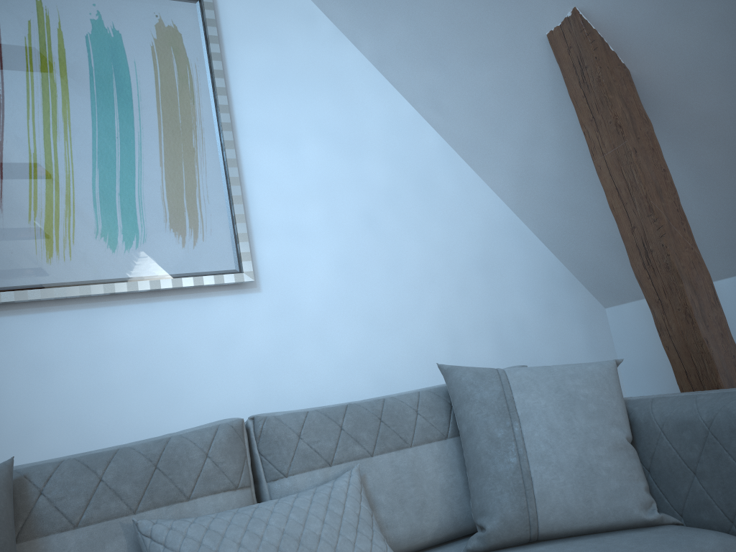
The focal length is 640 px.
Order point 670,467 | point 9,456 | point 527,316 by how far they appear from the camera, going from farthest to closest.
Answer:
point 527,316
point 9,456
point 670,467

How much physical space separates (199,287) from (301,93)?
930 millimetres

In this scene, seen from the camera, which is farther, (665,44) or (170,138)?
(170,138)

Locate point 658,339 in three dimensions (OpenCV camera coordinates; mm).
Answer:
(1293, 283, 2835)

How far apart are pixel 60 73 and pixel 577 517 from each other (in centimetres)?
210

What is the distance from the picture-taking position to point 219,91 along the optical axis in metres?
2.41

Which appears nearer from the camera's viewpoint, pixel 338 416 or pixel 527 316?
pixel 338 416

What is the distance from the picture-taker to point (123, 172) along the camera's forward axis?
7.17 ft

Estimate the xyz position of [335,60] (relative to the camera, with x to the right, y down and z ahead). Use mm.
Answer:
(-140, -925, 2729)

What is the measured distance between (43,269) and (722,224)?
2.37 metres

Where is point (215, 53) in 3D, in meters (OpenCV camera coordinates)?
(-0.59, -0.85, 2.44)

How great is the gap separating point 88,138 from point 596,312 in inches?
91.3

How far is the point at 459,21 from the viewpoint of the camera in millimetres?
2389

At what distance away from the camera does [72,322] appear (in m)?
2.04

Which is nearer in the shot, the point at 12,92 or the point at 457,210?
the point at 12,92

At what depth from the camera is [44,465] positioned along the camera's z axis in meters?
1.40

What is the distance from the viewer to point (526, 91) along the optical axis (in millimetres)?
2443

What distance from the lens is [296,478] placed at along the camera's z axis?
5.20 feet

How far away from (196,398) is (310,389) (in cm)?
41

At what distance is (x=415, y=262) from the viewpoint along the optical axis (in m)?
2.67

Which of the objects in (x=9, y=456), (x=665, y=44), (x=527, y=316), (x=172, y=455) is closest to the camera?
(x=172, y=455)

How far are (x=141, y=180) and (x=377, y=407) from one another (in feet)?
3.80

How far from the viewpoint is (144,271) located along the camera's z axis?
7.03 ft
